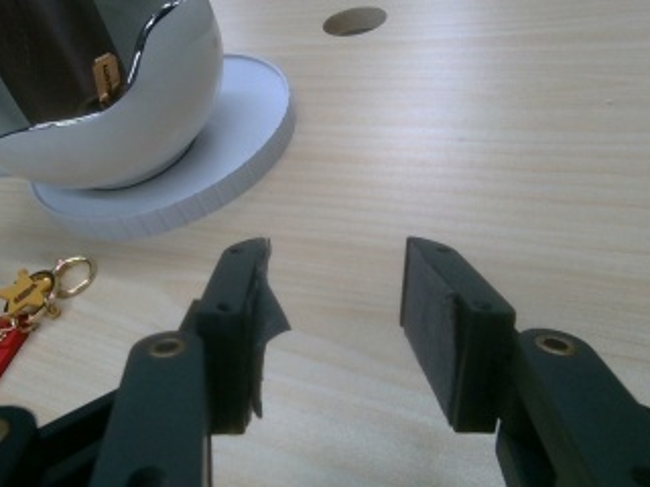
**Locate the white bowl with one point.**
x=108, y=112

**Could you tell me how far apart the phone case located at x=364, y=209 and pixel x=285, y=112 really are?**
I don't see a phone case.

